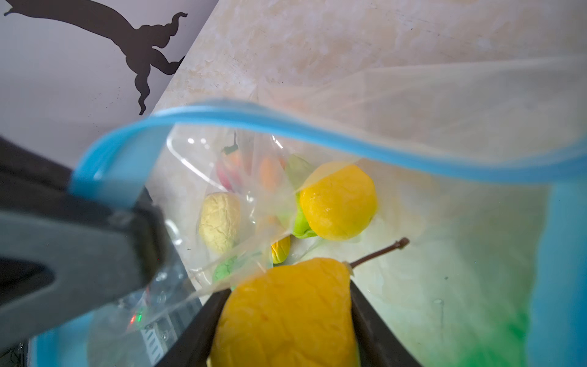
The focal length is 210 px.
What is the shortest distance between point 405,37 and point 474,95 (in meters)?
0.100

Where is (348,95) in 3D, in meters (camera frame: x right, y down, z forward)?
(0.080, -0.093, 0.261)

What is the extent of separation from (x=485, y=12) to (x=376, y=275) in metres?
0.277

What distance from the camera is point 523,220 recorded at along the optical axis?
170 mm

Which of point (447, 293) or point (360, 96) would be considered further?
point (360, 96)

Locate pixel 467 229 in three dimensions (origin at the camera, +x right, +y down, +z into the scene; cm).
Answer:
(16.4, 4.7, 18.5)

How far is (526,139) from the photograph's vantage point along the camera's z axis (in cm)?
17.9

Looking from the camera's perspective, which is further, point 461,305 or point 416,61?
point 416,61

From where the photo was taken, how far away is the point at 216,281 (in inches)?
10.91

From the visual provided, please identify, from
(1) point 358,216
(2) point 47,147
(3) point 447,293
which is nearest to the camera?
(1) point 358,216

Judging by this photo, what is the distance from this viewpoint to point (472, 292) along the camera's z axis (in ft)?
0.576

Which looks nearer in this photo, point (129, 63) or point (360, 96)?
point (360, 96)

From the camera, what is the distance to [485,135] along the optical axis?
0.630ft

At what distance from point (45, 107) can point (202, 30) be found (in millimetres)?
348

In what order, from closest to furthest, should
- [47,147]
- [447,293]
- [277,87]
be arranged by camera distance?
[447,293] < [277,87] < [47,147]

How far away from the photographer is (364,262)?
0.217 metres

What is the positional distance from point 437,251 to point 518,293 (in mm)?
55

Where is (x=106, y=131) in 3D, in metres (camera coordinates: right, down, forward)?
(-0.438, -0.096, 0.504)

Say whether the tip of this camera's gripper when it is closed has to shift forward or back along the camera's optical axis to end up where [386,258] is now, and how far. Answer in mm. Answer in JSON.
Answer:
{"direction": "forward", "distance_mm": 115}

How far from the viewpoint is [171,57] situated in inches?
19.89

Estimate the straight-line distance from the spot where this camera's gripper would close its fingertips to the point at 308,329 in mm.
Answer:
28

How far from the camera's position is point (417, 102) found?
223mm

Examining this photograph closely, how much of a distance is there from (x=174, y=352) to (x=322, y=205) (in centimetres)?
11.6

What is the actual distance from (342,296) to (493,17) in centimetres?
29.8

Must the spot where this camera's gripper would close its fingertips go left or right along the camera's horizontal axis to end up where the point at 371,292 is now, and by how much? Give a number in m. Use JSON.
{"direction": "right", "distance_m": 0.089}

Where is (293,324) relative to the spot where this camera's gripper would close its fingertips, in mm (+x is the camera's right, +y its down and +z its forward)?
(4, -4, -26)

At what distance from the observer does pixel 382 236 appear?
21.4 cm
